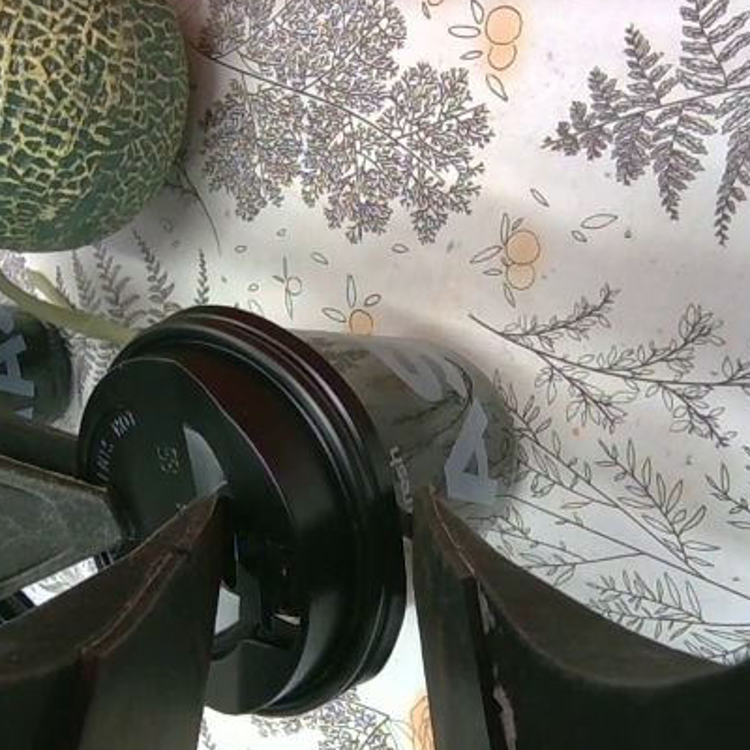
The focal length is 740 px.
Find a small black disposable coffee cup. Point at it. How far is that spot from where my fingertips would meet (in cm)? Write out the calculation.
Where the fingertips would meet: at (318, 513), depth: about 14.9 cm
Small black disposable coffee cup: at (317, 430), depth: about 13.6 cm
Ahead = object depth - fingertip depth = 13.6 - 14.9 = -1.3 cm
Right of the fingertips: about 0.0 cm
Down from the fingertips: about -1.7 cm
Total distance = sqrt(ahead^2 + right^2 + down^2) = sqrt((-1.3)^2 + 0.0^2 + (-1.7)^2) = 2.1 cm
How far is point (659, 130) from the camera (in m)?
0.179
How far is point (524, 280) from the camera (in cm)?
20.7
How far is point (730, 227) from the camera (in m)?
0.173
